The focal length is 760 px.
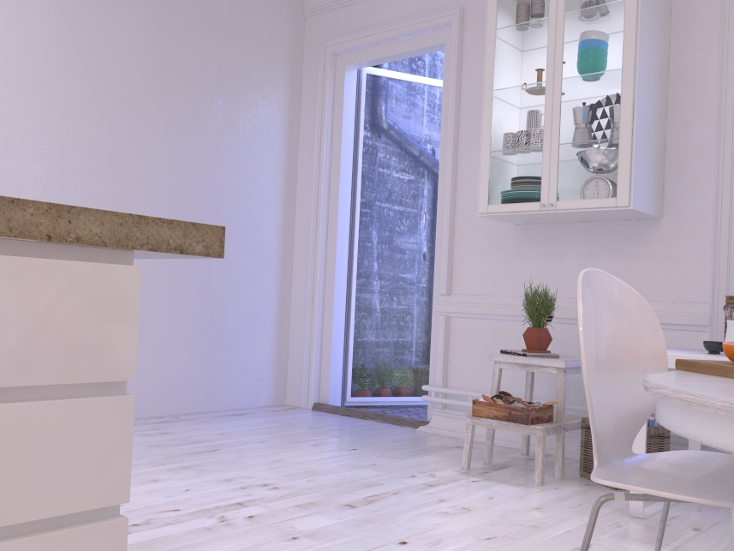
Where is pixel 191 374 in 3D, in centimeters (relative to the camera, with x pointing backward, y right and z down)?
(-478, -111, 62)

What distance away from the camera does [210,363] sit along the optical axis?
4.89 meters

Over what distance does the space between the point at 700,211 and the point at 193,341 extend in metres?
3.01

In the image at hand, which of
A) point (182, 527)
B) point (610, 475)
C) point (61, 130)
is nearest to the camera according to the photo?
point (610, 475)

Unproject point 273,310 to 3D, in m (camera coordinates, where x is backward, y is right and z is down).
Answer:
(-5.31, -0.65, 0.25)

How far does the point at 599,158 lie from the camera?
3573 mm

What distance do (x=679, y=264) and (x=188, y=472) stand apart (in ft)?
8.15

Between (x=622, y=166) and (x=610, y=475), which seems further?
(x=622, y=166)

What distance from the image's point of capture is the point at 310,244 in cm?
527

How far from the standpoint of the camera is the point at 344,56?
530 centimetres

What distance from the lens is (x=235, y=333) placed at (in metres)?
5.05

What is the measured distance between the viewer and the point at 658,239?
377 centimetres

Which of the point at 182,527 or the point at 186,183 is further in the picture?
the point at 186,183

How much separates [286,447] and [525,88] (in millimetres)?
2176

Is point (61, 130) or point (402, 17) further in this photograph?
point (402, 17)

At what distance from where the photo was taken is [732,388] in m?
1.30

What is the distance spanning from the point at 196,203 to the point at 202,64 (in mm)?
880

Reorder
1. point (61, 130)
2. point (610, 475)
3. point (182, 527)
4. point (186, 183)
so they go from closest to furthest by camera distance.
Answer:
point (610, 475), point (182, 527), point (61, 130), point (186, 183)

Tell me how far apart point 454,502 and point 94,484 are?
7.15 ft

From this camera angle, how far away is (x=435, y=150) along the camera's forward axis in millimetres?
5687

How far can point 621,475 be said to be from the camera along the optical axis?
151 centimetres

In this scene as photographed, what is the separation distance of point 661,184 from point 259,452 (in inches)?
93.0

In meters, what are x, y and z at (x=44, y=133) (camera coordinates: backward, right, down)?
(-4.04, -1.72, -0.76)
